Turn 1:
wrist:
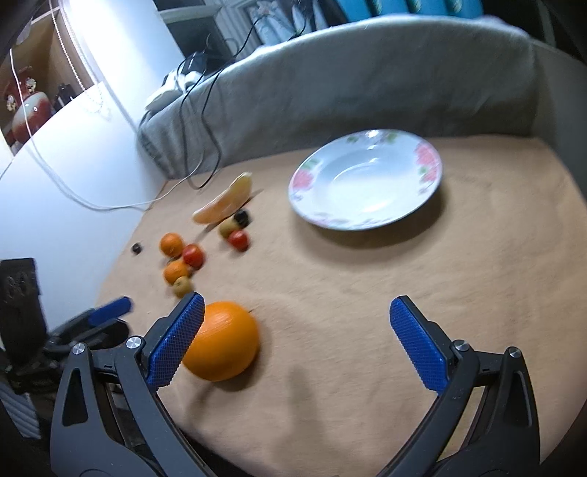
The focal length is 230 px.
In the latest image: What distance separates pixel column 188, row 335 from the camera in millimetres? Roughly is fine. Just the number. 87
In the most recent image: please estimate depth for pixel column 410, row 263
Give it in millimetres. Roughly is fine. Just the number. 176
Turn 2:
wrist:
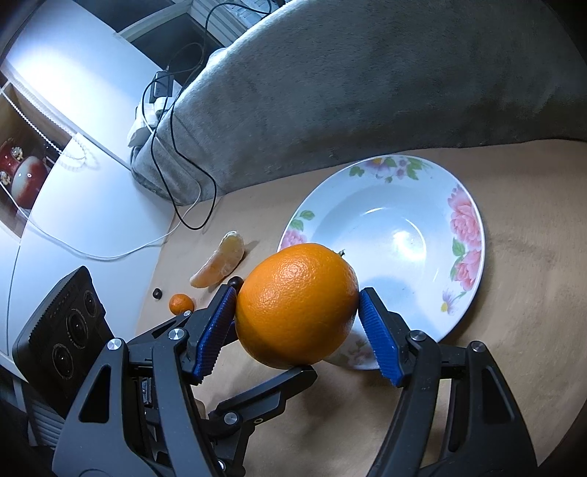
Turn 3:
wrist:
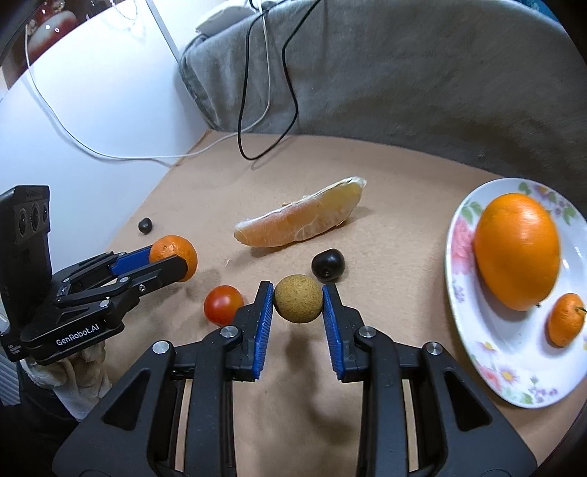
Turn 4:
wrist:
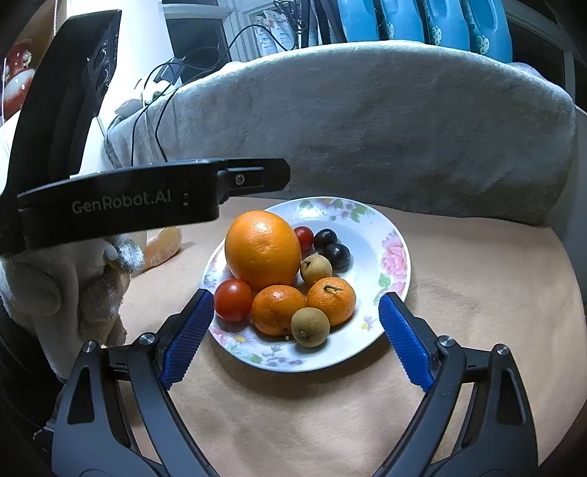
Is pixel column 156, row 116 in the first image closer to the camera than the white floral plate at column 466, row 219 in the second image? no
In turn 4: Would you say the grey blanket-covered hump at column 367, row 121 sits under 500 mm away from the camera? yes
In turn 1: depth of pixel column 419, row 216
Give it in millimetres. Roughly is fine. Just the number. 202
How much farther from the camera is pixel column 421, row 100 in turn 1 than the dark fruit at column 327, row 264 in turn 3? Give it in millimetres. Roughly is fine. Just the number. 93
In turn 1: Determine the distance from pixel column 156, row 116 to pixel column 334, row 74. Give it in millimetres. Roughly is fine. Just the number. 399
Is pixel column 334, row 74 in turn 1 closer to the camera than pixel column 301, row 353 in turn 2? no
